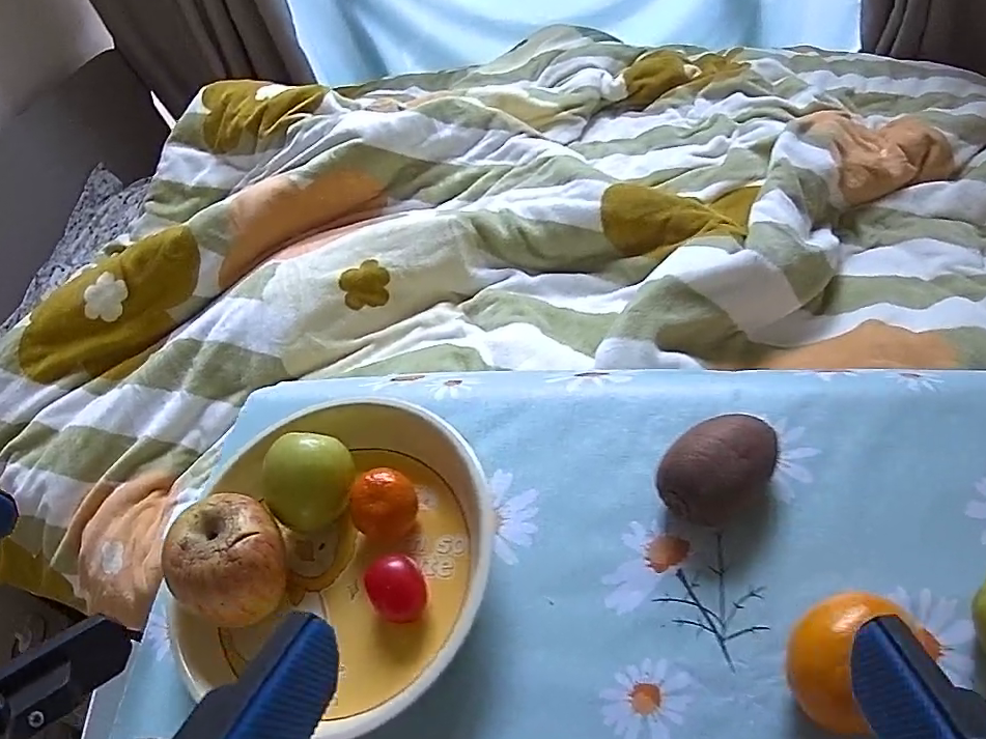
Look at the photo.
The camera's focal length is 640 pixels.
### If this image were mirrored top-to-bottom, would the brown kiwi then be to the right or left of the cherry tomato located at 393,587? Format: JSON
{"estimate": "right"}

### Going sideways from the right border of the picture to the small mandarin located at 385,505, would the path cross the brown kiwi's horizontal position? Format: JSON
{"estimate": "yes"}

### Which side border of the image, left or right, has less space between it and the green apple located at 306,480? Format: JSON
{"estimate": "left"}

